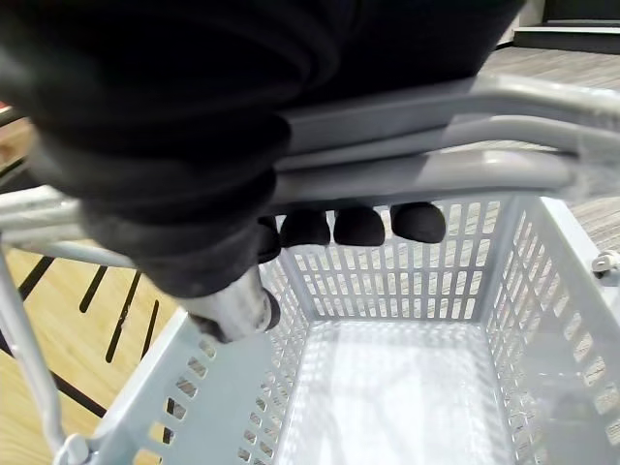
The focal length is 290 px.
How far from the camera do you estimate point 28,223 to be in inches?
3.47

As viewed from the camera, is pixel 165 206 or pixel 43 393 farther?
pixel 43 393

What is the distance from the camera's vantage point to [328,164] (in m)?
0.079

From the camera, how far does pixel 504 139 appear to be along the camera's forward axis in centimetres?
7.0

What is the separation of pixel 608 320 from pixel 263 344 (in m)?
0.248

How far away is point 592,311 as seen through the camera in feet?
0.473

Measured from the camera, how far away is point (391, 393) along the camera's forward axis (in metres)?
0.314

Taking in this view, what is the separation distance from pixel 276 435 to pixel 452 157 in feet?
1.055

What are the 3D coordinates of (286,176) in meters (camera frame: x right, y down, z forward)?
(-0.005, -0.019, 0.084)

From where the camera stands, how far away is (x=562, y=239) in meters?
0.171

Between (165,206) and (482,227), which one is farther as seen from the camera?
(482,227)

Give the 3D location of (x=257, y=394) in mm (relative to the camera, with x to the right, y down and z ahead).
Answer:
(-42, 142, 275)

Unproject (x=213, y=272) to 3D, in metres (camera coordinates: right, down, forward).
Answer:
(-0.021, 0.007, 0.070)

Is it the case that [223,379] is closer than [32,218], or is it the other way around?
[32,218]

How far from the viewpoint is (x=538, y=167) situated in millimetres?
68

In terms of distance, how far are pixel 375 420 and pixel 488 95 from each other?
0.322 m

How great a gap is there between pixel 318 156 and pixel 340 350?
32.8 centimetres

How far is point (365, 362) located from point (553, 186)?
315 mm

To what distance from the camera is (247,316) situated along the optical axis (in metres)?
0.089

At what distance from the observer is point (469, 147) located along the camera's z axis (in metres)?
0.075

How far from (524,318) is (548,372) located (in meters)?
0.050

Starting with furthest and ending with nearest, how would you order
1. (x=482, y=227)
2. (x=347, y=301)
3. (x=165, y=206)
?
(x=347, y=301) → (x=482, y=227) → (x=165, y=206)

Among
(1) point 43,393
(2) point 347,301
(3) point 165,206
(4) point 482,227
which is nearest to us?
(3) point 165,206
